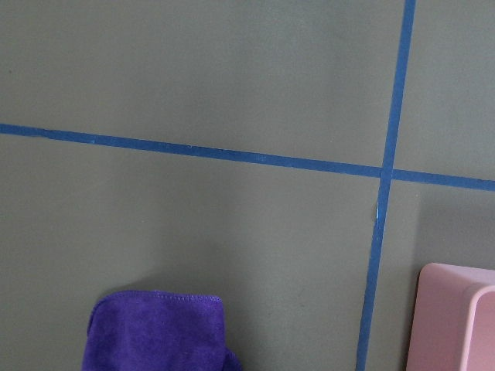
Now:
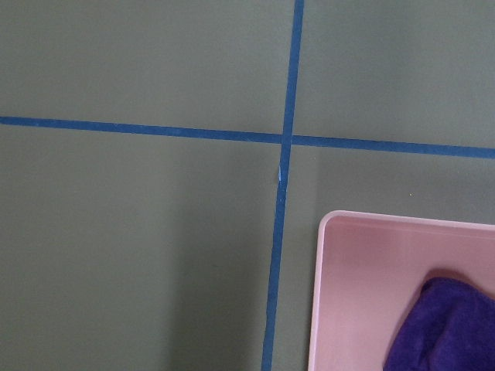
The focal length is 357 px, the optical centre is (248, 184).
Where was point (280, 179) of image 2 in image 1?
[377, 216]
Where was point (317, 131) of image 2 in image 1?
[421, 166]
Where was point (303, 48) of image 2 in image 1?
[410, 69]
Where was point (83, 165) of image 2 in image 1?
[151, 192]
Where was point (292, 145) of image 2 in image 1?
[393, 180]
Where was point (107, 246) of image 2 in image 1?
[182, 282]
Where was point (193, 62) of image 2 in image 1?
[282, 77]
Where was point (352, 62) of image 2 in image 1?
[464, 89]
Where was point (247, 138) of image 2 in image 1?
[343, 170]
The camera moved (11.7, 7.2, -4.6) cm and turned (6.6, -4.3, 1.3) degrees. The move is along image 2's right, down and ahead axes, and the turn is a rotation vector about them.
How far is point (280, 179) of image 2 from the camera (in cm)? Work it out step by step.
In image 1: (377, 216)
Lens distortion: small
With the camera's turn undone = (377, 216) rotated by (-6.6, 4.3, -1.3) degrees = (412, 256)
Parallax in x = 412 - 280 = 132 px
Pixels from centre = 412 - 248 = 164 px
Depth = (focal length * move right - pixels from centre * move ahead) / parallax = (357 * 11.7 - 164 * (-4.6)) / 132 = (4176.9 - (-754.4)) / 132 = 4931.3 / 132 = 37.4 cm
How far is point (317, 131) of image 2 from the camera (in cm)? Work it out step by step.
In image 1: (421, 166)
Lens distortion: small
With the camera's turn undone = (421, 166) rotated by (-6.6, 4.3, -1.3) degrees = (455, 203)
Parallax in x = 455 - 317 = 138 px
Pixels from centre = 455 - 248 = 207 px
Depth = (focal length * move right - pixels from centre * move ahead) / parallax = (357 * 11.7 - 207 * (-4.6)) / 138 = (4176.9 - (-952.2)) / 138 = 5129.1 / 138 = 37.2 cm
